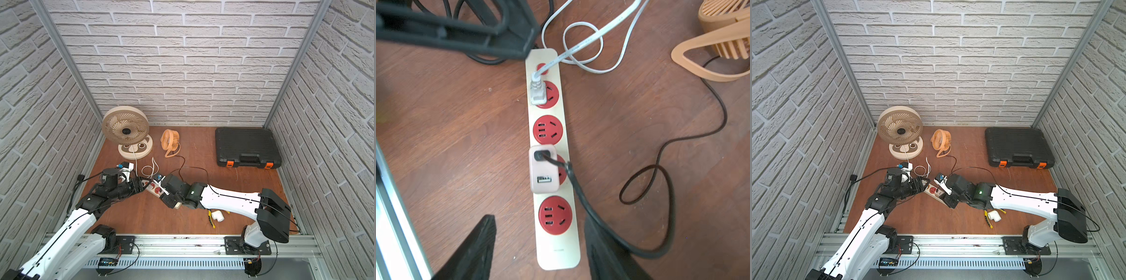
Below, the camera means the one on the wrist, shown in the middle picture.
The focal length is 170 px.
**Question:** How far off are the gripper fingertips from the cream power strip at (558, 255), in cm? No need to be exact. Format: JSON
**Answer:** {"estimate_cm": 11}

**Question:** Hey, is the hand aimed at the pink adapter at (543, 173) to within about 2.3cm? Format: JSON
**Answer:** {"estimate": true}

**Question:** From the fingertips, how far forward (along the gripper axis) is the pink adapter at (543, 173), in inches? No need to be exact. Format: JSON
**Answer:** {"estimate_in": 2}

